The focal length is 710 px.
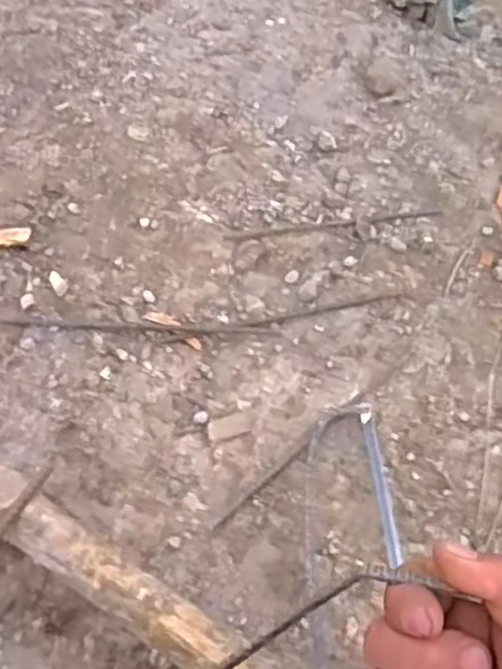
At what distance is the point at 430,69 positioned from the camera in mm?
1116

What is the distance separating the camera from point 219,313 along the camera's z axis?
33.78 inches

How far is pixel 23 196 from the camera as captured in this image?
90.2 cm

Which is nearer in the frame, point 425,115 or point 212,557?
point 212,557

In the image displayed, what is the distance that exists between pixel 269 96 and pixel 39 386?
571 mm

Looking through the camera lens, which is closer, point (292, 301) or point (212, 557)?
point (212, 557)

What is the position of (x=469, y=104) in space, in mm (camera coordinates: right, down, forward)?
(341, -360, 1086)

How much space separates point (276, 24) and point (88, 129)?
38.8 centimetres

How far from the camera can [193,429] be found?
786 millimetres

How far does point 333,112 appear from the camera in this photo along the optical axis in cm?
106.0

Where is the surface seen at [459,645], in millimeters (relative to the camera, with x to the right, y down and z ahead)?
(81, 120, 281)

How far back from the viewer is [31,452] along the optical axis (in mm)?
723

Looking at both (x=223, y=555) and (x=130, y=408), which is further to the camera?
(x=130, y=408)

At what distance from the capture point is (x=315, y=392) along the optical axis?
813mm

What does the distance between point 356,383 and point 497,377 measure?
0.171 meters

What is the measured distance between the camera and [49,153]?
94.9cm

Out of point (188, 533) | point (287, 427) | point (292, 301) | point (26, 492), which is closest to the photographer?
point (26, 492)

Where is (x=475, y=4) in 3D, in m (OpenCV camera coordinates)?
(0.424, -0.625, 1.301)

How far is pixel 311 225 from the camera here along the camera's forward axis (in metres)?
0.938

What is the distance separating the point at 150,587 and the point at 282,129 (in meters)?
0.674

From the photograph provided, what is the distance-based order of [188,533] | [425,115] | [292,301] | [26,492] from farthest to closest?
1. [425,115]
2. [292,301]
3. [188,533]
4. [26,492]

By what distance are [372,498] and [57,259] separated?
44.8 cm

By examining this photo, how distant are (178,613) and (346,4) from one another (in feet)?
3.343
